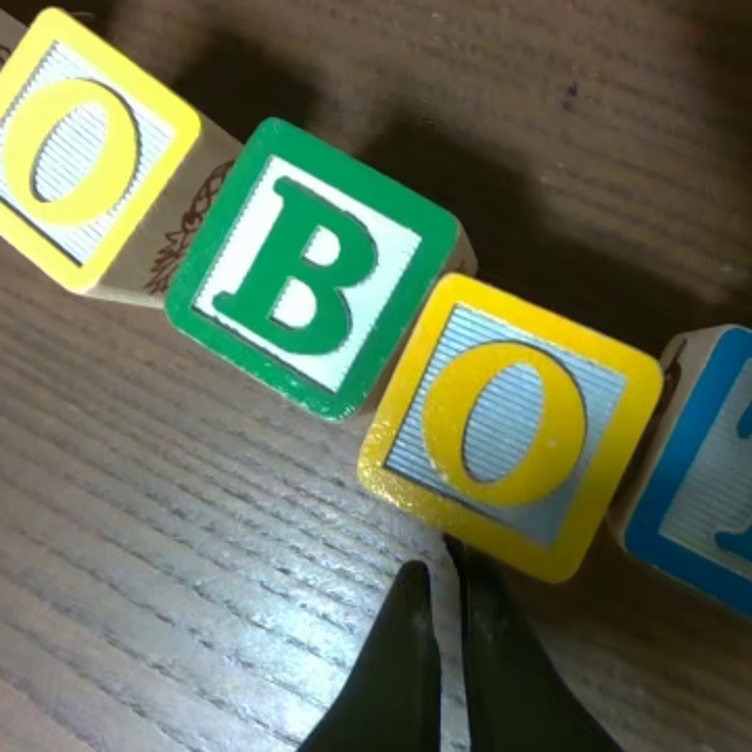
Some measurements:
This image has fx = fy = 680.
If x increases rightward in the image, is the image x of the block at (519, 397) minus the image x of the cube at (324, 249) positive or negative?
positive

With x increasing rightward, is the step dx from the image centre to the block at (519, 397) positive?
yes

